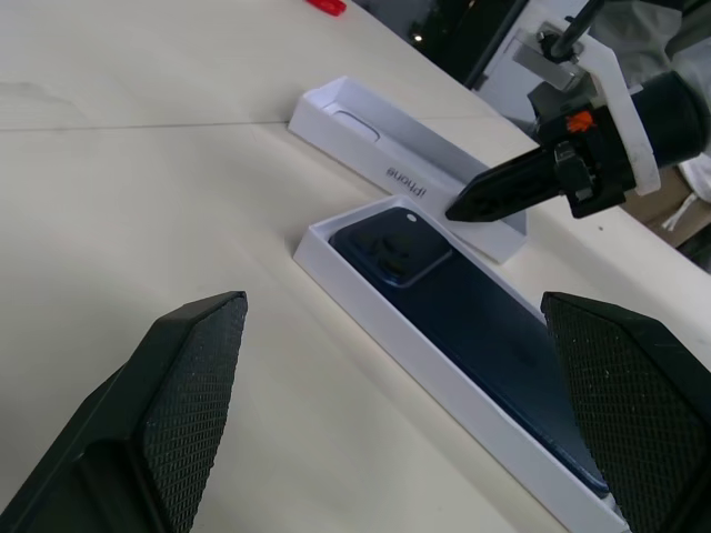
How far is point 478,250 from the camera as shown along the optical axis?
0.30m

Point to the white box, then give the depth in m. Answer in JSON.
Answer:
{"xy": [367, 291], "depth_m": 0.192}

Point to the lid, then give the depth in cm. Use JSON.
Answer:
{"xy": [367, 139], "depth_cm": 29.9}

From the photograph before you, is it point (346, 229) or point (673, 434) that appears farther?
point (346, 229)

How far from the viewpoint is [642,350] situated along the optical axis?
6.8cm

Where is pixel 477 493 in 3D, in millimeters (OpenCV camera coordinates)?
(45, 84, 163)

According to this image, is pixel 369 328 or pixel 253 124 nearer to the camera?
pixel 369 328

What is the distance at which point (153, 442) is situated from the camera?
5.8 centimetres

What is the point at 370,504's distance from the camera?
14.0cm

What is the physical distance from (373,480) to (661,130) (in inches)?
8.62

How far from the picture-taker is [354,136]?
0.30 metres

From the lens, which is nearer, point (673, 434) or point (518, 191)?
point (673, 434)

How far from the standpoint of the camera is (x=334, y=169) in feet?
0.98

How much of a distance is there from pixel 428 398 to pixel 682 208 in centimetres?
98.6

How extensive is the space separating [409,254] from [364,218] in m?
0.03

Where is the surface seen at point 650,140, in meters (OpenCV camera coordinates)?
(0.151, -0.067, 0.224)

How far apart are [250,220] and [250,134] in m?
0.09

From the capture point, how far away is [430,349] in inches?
7.14

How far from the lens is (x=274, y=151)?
0.28 metres
